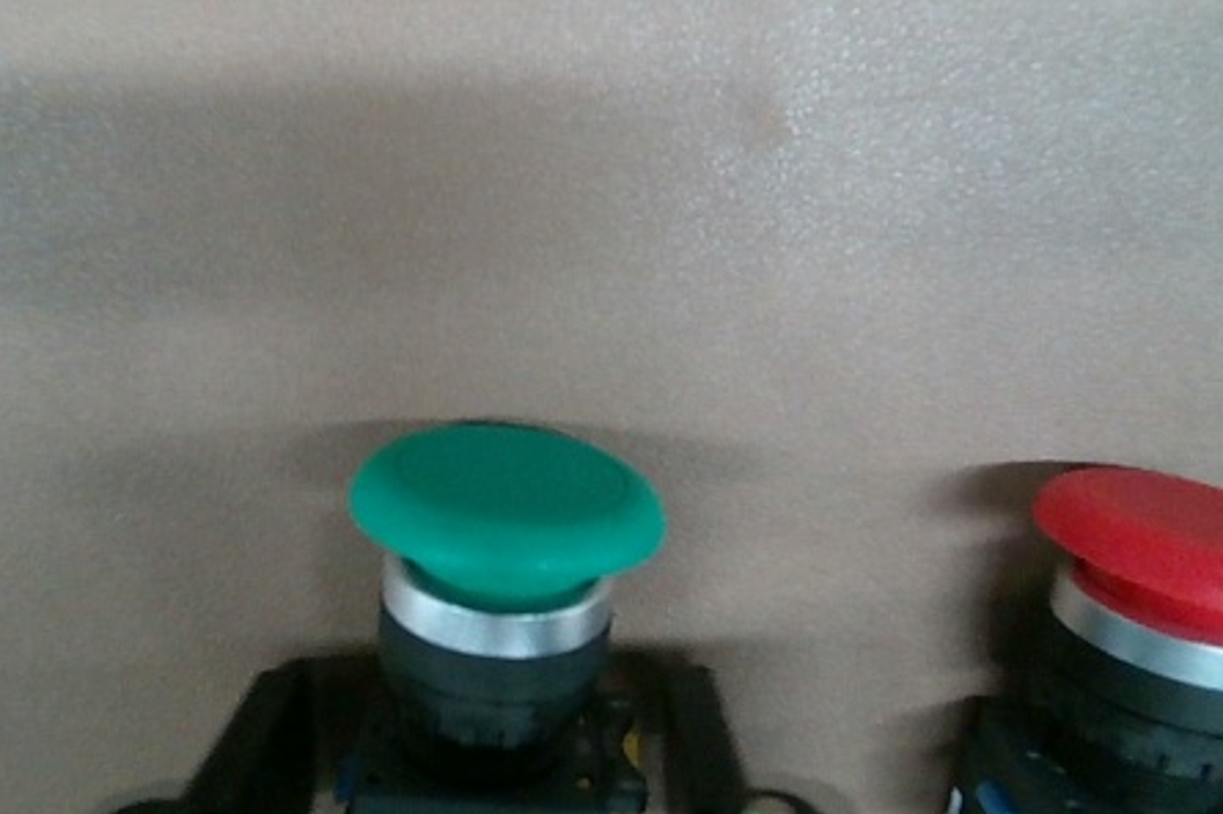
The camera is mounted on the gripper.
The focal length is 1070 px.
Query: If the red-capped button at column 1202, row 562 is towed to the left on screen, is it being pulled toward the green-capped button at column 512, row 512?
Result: yes
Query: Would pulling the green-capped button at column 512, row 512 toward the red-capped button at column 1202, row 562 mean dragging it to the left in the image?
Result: no
